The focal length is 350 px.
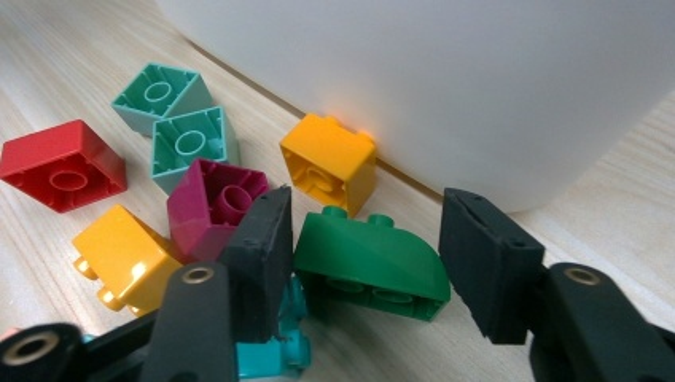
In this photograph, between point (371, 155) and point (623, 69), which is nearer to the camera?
point (623, 69)

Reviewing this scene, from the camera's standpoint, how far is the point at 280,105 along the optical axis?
18.4cm

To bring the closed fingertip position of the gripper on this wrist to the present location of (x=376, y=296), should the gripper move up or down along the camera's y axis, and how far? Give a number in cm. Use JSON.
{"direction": "down", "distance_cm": 3.1}

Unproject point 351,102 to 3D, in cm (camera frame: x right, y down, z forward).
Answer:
(0.5, -3.2, 12.8)

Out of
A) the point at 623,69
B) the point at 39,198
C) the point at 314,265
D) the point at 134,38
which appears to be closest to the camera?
the point at 623,69

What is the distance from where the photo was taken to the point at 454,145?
107 millimetres

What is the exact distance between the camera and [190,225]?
0.406ft

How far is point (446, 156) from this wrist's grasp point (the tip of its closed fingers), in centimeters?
3.3

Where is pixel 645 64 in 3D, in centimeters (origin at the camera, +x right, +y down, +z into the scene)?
(6.0, -2.4, 6.7)

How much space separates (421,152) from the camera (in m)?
0.122

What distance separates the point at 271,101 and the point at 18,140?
0.360ft

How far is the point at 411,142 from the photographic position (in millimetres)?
121

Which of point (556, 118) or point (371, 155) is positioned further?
point (371, 155)

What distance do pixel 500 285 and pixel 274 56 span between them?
0.120 m

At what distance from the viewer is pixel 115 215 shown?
120 mm

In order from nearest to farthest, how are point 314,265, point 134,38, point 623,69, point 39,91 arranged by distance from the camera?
point 623,69 → point 314,265 → point 39,91 → point 134,38

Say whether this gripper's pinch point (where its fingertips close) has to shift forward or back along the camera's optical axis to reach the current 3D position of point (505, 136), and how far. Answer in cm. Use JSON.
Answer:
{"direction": "back", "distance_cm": 2.0}

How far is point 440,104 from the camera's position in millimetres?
98

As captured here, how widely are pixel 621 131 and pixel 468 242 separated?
51mm

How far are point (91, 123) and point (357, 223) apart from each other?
17.5 centimetres

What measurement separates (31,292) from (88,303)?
27 millimetres

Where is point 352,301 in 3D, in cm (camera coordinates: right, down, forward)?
(0.6, 4.0, 12.4)

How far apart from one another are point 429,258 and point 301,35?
84 mm

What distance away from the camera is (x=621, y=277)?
12.6cm

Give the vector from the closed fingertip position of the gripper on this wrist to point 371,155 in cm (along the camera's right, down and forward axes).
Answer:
(0.4, -2.0, 1.6)

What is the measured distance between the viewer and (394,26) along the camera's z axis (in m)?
0.088

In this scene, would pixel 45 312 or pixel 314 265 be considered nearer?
pixel 314 265
